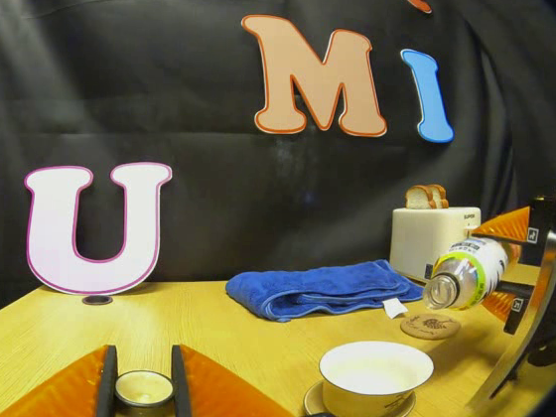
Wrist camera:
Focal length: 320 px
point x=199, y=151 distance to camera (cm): 59.2
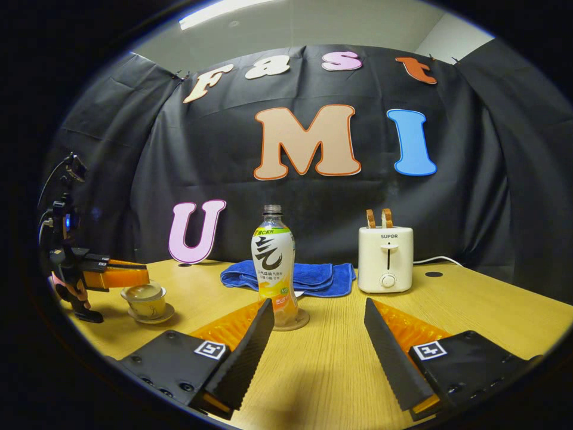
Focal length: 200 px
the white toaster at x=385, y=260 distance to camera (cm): 38.6
